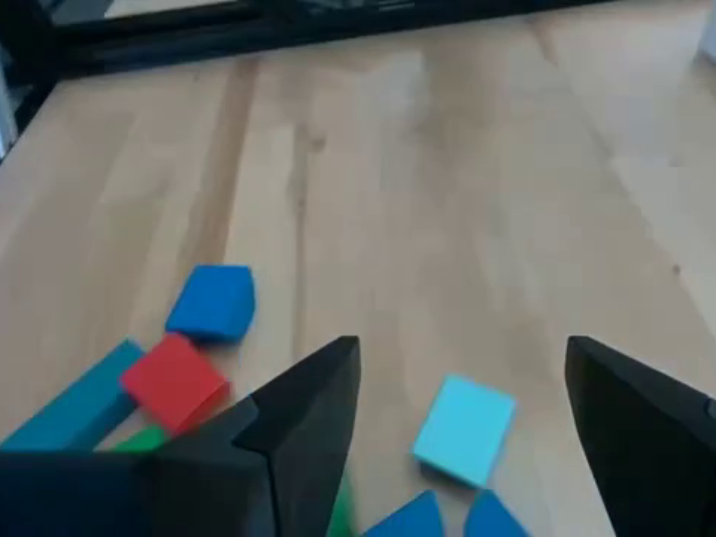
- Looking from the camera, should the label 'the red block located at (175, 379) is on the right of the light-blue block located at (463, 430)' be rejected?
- Yes.
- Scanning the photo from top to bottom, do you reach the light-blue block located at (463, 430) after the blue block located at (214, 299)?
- Yes.
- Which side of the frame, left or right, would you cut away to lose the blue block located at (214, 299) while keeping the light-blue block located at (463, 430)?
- Left.
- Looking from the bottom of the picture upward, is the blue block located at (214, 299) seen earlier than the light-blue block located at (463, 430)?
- No.
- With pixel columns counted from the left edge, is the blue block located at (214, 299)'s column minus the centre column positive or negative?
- Negative.
